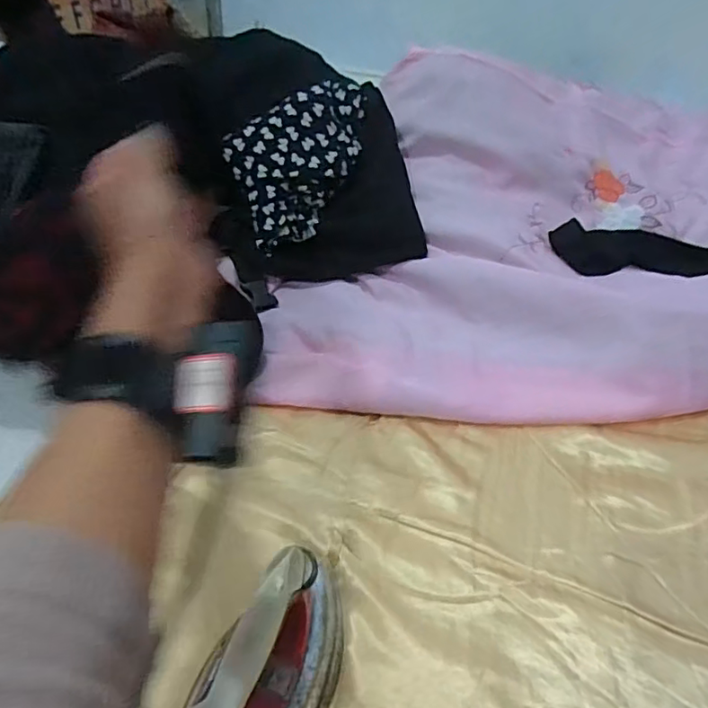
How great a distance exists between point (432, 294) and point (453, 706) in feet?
1.574

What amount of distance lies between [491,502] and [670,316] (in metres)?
0.316

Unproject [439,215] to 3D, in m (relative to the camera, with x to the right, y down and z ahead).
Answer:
(0.124, -0.200, 0.825)

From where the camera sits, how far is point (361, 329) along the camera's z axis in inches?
28.36

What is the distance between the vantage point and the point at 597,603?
46.7 centimetres

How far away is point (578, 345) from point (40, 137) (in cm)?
70.7

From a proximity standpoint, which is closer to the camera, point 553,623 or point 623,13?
point 553,623

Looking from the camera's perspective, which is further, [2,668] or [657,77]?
[657,77]

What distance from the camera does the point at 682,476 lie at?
0.576 metres

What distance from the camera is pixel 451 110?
2.719 ft

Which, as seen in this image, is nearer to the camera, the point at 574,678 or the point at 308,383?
the point at 574,678

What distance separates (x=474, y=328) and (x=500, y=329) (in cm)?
3.1

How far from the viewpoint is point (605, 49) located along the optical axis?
1686 mm

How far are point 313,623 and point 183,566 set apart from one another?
0.388ft

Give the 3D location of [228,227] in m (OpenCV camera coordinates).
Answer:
(-0.168, -0.169, 0.769)

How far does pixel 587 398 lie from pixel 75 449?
0.537 metres

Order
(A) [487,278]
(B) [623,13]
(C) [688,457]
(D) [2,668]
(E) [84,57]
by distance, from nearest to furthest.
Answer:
(D) [2,668], (C) [688,457], (A) [487,278], (E) [84,57], (B) [623,13]

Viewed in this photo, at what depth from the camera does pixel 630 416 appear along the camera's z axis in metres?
0.632

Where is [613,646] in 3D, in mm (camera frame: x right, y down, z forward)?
(199, 225, 440)

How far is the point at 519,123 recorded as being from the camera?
2.817 feet

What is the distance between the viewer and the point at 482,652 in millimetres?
434

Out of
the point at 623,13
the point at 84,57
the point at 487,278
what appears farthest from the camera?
the point at 623,13

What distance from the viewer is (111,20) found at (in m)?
1.054
